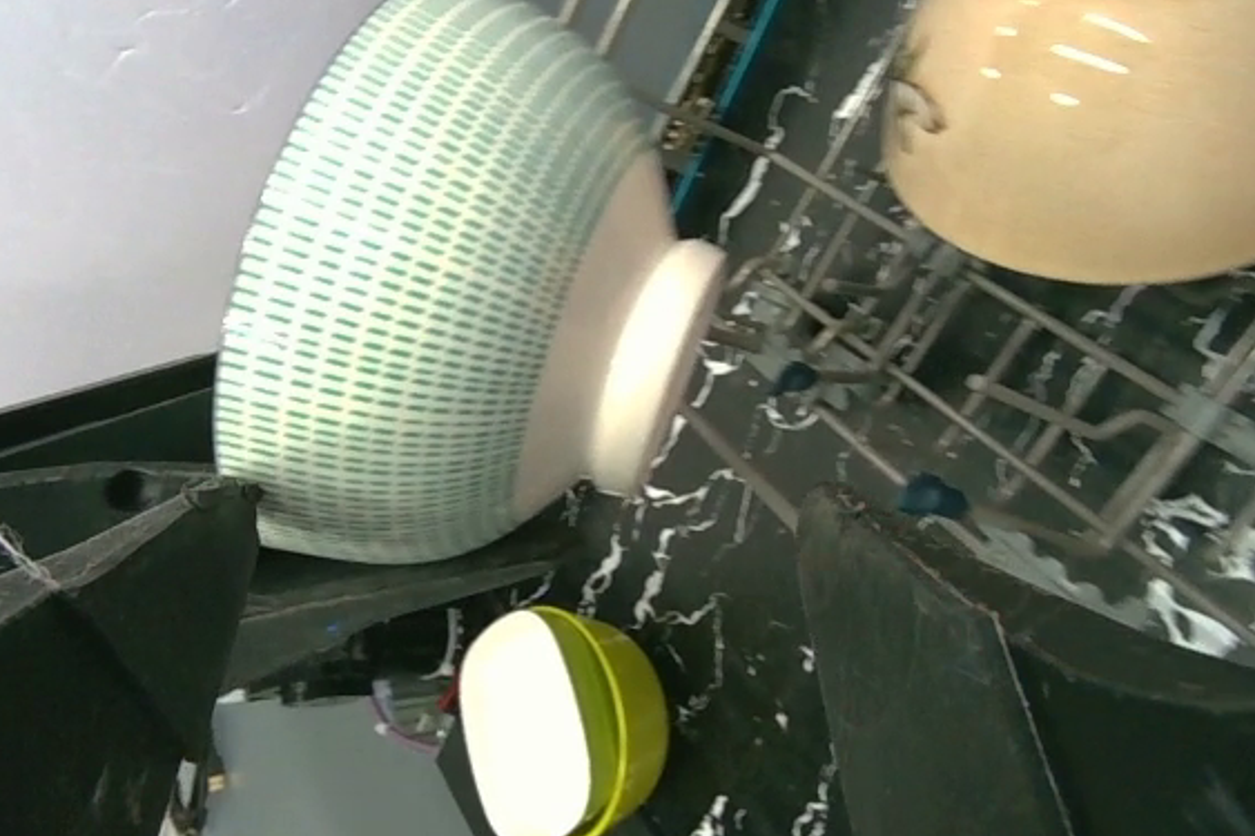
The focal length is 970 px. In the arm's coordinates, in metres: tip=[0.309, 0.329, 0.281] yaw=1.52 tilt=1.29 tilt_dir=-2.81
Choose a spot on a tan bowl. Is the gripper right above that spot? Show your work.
Tan bowl: at (1142, 74)
Spot straight below the gripper: (1185, 547)
Error right in the image ~ 0.053 m, ignoring height (the point only appears left of the landing spot because of the viewpoint)
Error up in the image ~ 0.093 m
Image right, in the arm's axes = (cos(yaw), sin(yaw)) = (cos(1.52), sin(1.52)) = (0.051, 0.999)
Image up, in the arm's axes = (-sin(yaw), cos(yaw)) = (-0.999, 0.051)
Move = error right * image right + error up * image up = 0.053 * (0.051, 0.999) + 0.093 * (-0.999, 0.051) = (-0.090, 0.058) m
New position = tip + move = (0.309, 0.329) + (-0.090, 0.058) = (0.219, 0.387) m
Distance to move = sqrt((-0.090)**2 + 0.058**2) = 0.107 m
Lined up (within 0.02 m)? 0.107 >= 0.02, so no
